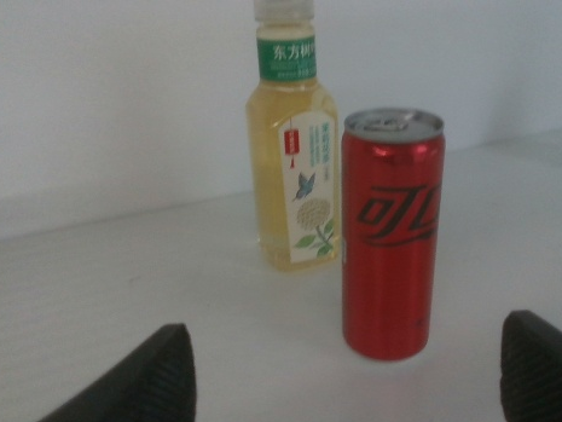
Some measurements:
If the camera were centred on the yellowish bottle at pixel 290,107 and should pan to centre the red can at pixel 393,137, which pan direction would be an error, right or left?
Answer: Left.
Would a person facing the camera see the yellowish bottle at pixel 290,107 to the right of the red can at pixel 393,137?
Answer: Yes.
